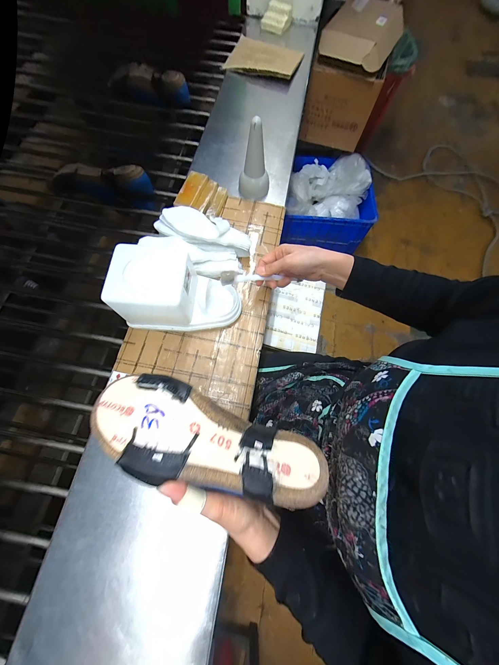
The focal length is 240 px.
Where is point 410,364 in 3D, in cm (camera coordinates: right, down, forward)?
(14.9, 3.0, 21.7)

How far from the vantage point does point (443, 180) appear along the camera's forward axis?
180.6 cm

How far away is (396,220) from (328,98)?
3.009 feet

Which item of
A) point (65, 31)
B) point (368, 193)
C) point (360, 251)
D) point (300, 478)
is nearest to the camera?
point (300, 478)

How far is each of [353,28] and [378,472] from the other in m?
1.658

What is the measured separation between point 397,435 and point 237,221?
18.32 inches

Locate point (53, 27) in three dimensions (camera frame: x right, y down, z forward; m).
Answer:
(-0.613, -0.953, 0.739)

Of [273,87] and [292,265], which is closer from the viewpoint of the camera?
[292,265]

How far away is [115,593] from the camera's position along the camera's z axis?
1.018 ft

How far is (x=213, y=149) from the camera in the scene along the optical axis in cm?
56.5

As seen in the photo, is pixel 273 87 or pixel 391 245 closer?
pixel 273 87

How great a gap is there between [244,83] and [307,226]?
620 millimetres

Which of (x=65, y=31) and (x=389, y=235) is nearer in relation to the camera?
(x=65, y=31)

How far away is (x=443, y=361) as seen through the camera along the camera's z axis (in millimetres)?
194

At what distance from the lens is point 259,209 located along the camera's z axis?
0.514 m

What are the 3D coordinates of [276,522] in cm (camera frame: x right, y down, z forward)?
(2.9, 20.3, 25.2)

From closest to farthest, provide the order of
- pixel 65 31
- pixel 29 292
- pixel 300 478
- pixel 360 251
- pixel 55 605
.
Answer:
pixel 300 478 → pixel 55 605 → pixel 65 31 → pixel 29 292 → pixel 360 251

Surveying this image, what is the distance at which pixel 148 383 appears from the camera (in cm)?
24.2

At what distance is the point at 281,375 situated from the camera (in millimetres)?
467

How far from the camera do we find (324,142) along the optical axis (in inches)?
47.45

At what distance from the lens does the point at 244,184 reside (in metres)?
0.522

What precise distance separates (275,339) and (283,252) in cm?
33.3

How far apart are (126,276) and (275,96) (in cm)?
71.3
